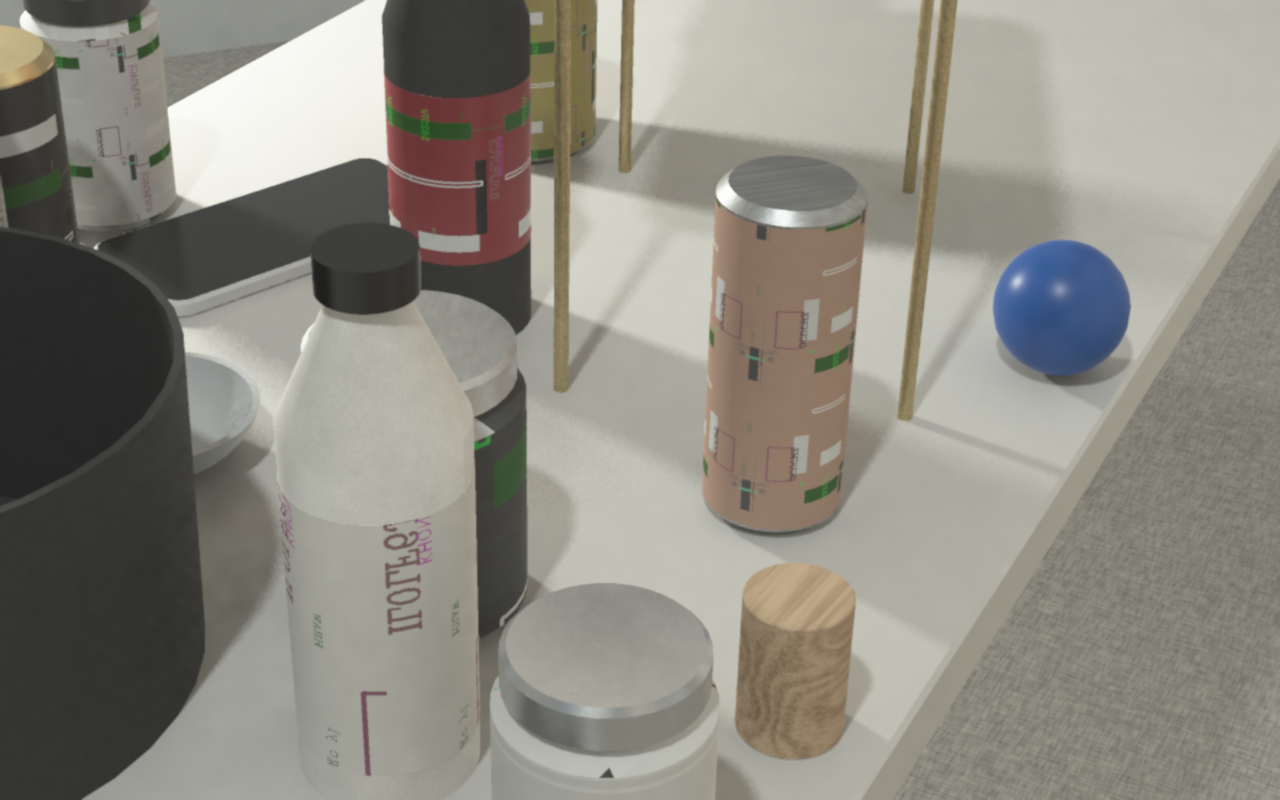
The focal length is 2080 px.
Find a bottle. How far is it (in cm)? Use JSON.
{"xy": [379, 532], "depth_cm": 58.8}
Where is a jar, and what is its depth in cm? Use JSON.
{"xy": [604, 699], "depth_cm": 54.2}
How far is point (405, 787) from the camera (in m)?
0.639
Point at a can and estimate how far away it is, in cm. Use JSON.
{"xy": [781, 341], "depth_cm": 72.8}
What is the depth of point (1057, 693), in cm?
194.4
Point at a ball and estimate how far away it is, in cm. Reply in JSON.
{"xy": [1061, 307], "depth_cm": 84.5}
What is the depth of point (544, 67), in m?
1.016
